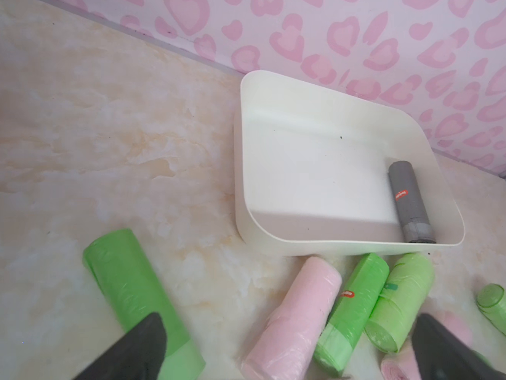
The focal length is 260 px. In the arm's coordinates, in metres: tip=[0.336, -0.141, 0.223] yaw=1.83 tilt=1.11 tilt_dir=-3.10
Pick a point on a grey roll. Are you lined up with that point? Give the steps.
Grey roll: pixel (417, 229)
Where the gripper would land if lowered straight down: (202, 353)
Error right in the picture ≈ 0.298 m
Error up in the picture ≈ 0.160 m
Picture right, in the arm's axes = (cos(yaw), sin(yaw)) = (cos(1.83), sin(1.83)) = (-0.256, 0.967)
Picture up, in the arm's axes = (-sin(yaw), cos(yaw)) = (-0.967, -0.256)
Move = error right × picture right + error up × picture up = 0.298 × (-0.256, 0.967) + 0.160 × (-0.967, -0.256) = (-0.231, 0.247) m
Goal = tip + move = (0.336, -0.141) + (-0.231, 0.247) = (0.105, 0.106) m
Length of the move = √((-0.231)² + 0.247²) = 0.338 m
Lined up (within 0.02 m)? 0.338 ≥ 0.02, so no
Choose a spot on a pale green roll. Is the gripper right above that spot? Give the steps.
Pale green roll: pixel (340, 334)
Where the gripper would land if lowered straight down: (202, 353)
Error right in the picture ≈ 0.140 m
Error up in the picture ≈ 0.018 m
Picture right, in the arm's axes = (cos(yaw), sin(yaw)) = (cos(1.83), sin(1.83)) = (-0.256, 0.967)
Picture up, in the arm's axes = (-sin(yaw), cos(yaw)) = (-0.967, -0.256)
Move = error right × picture right + error up × picture up = 0.140 × (-0.256, 0.967) + 0.018 × (-0.967, -0.256) = (-0.053, 0.131) m
Goal = tip + move = (0.336, -0.141) + (-0.053, 0.131) = (0.283, -0.010) m
Length of the move = √((-0.053)² + 0.131²) = 0.141 m
Lined up (within 0.02 m)? 0.141 ≥ 0.02, so no
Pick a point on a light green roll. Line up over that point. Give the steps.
Light green roll: pixel (409, 283)
Where the gripper would land if lowered straight down: (202, 353)
Error right in the picture ≈ 0.251 m
Error up in the picture ≈ 0.076 m
Picture right, in the arm's axes = (cos(yaw), sin(yaw)) = (cos(1.83), sin(1.83)) = (-0.256, 0.967)
Picture up, in the arm's axes = (-sin(yaw), cos(yaw)) = (-0.967, -0.256)
Move = error right × picture right + error up × picture up = 0.251 × (-0.256, 0.967) + 0.076 × (-0.967, -0.256) = (-0.138, 0.223) m
Goal = tip + move = (0.336, -0.141) + (-0.138, 0.223) = (0.198, 0.082) m
Length of the move = √((-0.138)² + 0.223²) = 0.262 m
Lined up already (within 0.02 m)? 0.262 ≥ 0.02, so no
